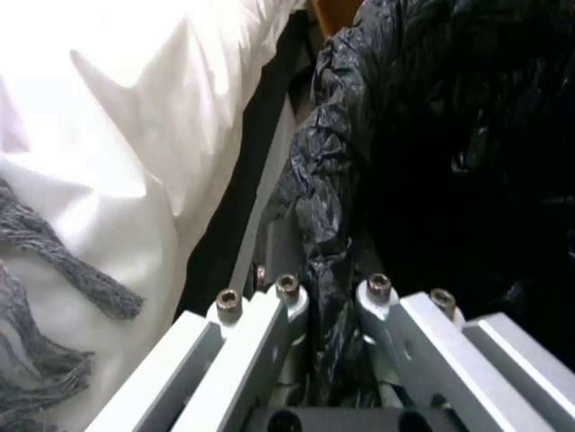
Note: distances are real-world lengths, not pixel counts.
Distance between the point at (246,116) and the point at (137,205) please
0.372 m
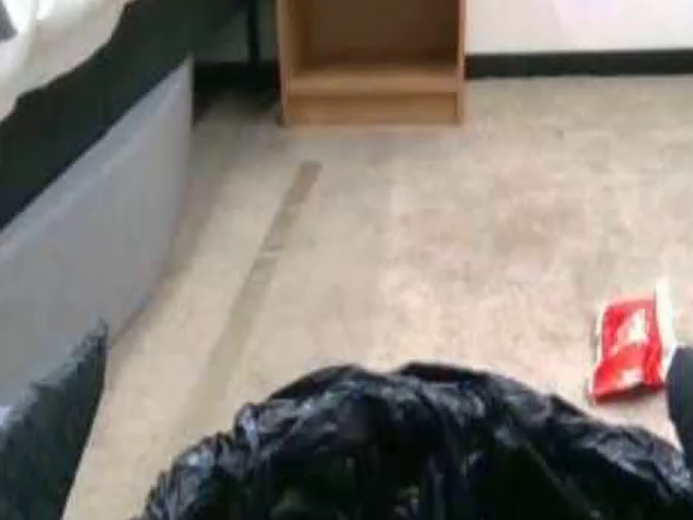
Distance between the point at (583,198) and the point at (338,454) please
1.049 m
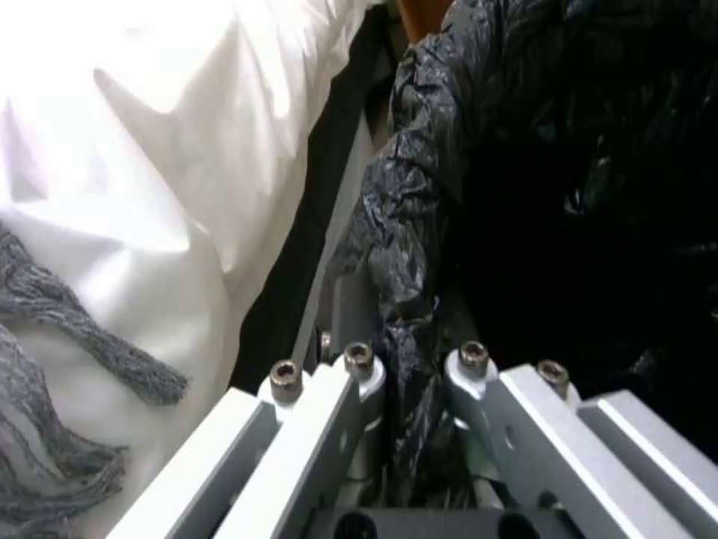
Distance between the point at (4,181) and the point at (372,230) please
0.180 m
